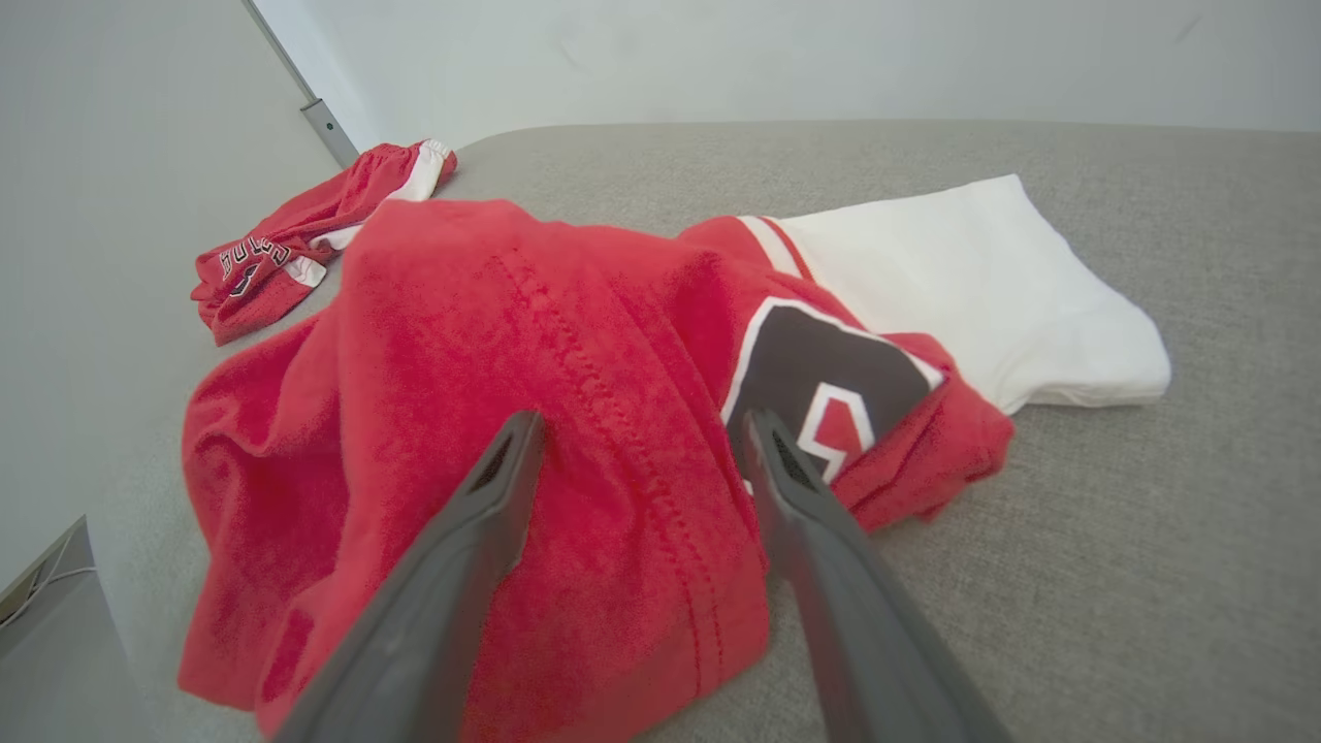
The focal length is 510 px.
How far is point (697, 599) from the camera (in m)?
0.103
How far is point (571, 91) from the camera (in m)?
0.619
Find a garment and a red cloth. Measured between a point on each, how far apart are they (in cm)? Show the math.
Garment: at (263, 269), depth ≈ 32.7 cm
Red cloth: at (502, 313), depth ≈ 10.8 cm
Offset across the image ≈ 23.5 cm
Depth offset = 32.7 − 10.8 = 21.9 cm
Distance = √(offset across the image² + depth offset²) = √(23.5² + 21.9²) = 32.1 cm
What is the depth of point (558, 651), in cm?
10.2
